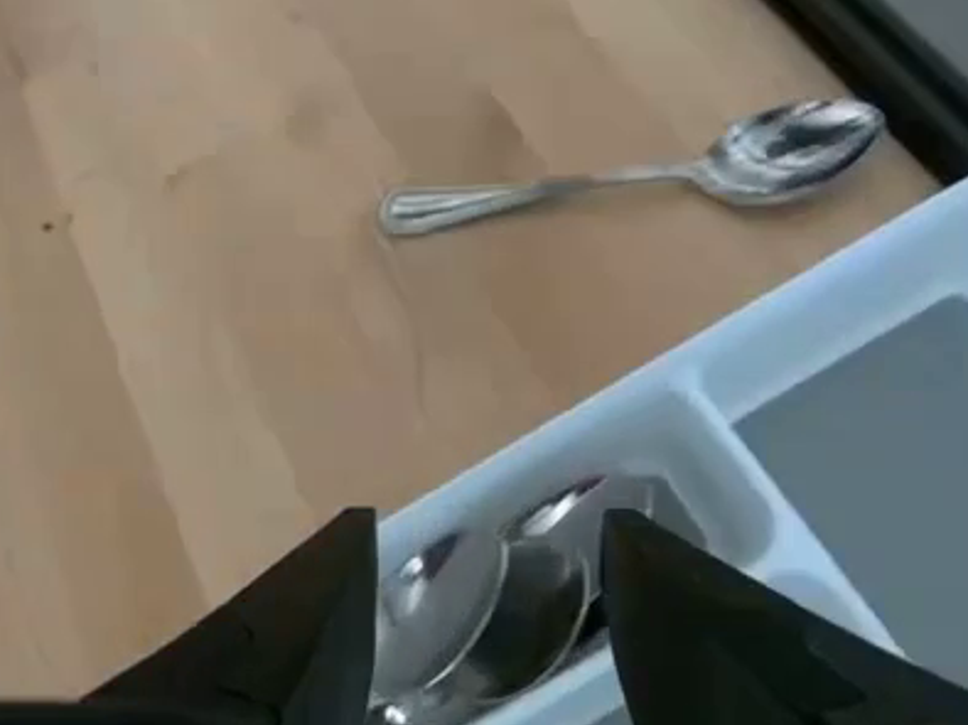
| TCP line-up move for the spoon at (x=802, y=141) (m) | right by 0.127, up by 0.044 |
| forward gripper travel left to the spoon at (x=802, y=141) (m) | 0.206 |
